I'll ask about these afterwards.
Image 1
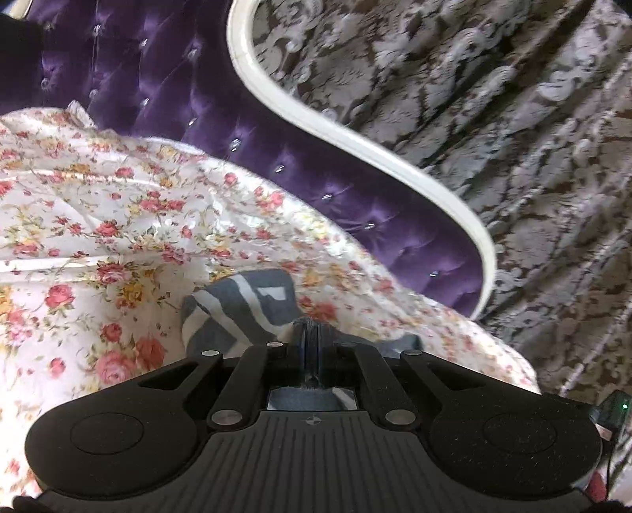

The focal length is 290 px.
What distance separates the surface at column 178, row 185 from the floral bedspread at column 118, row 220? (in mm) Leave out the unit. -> 123
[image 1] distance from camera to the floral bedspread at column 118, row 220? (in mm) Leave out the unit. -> 254
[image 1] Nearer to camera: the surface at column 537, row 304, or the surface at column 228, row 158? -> surface at column 228, row 158
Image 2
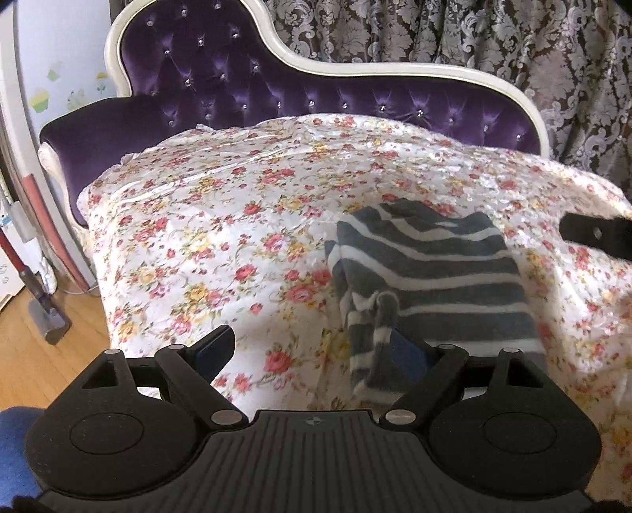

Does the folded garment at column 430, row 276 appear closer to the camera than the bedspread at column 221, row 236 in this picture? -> Yes.
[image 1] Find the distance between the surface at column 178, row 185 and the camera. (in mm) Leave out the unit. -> 359
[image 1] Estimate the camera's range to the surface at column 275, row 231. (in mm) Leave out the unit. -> 415
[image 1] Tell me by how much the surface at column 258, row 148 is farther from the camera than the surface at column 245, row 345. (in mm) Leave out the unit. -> 252
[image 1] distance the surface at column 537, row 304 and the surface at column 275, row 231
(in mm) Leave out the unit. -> 726
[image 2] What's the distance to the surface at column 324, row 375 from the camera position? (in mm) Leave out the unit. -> 219
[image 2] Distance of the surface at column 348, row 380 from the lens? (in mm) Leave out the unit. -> 212
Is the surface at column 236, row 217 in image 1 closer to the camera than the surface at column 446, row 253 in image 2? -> No.
